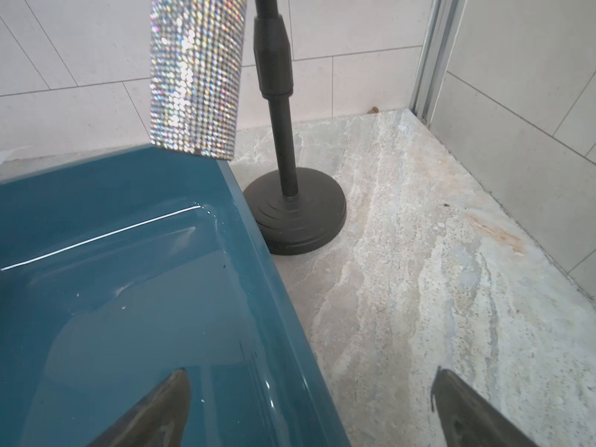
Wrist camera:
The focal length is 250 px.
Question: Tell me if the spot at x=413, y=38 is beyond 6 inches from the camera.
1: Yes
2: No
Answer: 1

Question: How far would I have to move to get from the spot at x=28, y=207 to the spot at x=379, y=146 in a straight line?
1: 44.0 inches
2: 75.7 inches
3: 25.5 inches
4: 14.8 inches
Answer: 4

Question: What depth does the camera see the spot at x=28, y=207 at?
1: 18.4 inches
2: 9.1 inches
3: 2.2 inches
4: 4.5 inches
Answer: 2

